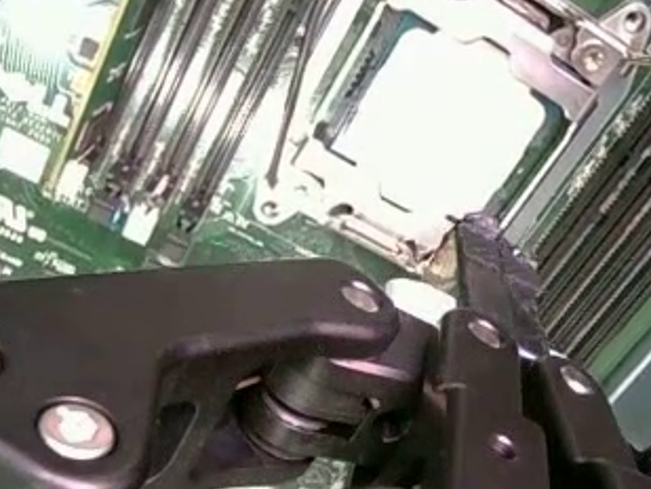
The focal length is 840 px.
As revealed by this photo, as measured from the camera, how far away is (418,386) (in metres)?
0.110

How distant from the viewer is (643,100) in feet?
0.719

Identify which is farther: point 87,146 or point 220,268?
point 87,146

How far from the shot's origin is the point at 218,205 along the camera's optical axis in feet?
0.806

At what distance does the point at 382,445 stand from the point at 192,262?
0.154m

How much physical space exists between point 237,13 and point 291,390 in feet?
0.446

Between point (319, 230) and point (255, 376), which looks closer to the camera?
point (255, 376)

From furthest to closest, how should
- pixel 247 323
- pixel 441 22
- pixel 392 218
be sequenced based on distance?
pixel 392 218, pixel 441 22, pixel 247 323

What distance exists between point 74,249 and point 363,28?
10.8cm

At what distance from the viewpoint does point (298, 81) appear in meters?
0.223

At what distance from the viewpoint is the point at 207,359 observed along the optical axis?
9.1cm

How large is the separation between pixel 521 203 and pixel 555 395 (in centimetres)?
12.3

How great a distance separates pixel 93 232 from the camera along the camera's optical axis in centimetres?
25.3

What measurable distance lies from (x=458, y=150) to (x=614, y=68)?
0.145 ft

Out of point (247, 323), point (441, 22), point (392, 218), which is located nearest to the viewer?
point (247, 323)

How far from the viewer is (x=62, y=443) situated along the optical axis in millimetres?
70

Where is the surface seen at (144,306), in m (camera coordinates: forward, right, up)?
(0.092, -0.019, -0.007)

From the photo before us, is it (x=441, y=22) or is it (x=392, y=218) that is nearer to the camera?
(x=441, y=22)

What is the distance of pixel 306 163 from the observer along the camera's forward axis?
23.0cm

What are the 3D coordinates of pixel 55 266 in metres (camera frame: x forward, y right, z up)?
(0.260, -0.080, -0.007)

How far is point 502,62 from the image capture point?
21.2cm

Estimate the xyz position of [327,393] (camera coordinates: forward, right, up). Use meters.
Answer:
(0.106, 0.000, -0.019)

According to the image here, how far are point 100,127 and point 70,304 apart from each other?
0.484 ft
